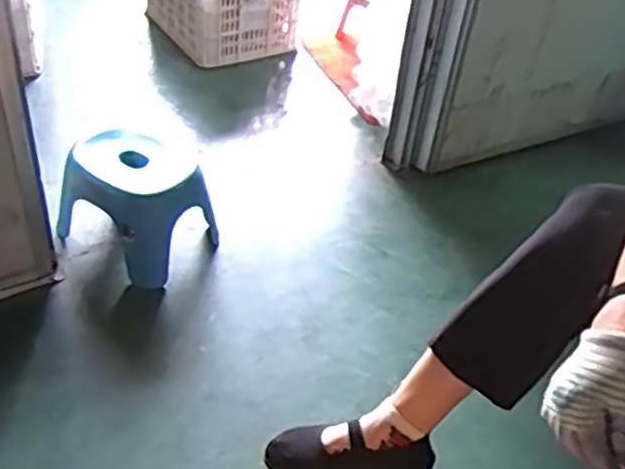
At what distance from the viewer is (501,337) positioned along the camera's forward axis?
0.97 meters

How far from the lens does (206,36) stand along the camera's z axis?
1.63 m

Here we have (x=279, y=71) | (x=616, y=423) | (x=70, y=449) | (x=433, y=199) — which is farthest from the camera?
(x=279, y=71)

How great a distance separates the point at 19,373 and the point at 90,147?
1.317 feet

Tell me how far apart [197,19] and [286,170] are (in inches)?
16.42

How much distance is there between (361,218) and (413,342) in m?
0.32

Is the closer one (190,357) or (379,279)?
(190,357)

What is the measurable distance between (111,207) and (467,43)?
0.73 meters

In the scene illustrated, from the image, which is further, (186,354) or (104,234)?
(104,234)

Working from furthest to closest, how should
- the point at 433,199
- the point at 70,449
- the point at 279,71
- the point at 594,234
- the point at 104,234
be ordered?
the point at 279,71
the point at 433,199
the point at 104,234
the point at 70,449
the point at 594,234

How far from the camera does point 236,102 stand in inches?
65.82

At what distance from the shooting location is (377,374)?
1190 mm

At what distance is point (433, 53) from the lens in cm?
141.8

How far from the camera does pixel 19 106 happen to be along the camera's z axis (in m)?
0.97

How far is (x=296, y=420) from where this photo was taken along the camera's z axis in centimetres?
112.5

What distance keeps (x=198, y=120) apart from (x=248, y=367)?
2.179 ft

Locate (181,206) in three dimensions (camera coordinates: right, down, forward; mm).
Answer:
(-223, -47, 1193)

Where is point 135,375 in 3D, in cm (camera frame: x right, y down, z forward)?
(-29.2, 23.2, 114.7)

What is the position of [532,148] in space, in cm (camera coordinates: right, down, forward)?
(47.4, -18.9, 167.1)

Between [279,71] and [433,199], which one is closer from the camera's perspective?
[433,199]

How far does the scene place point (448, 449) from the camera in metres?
1.10

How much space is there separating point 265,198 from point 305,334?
0.36 m

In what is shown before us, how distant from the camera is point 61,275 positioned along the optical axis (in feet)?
4.08
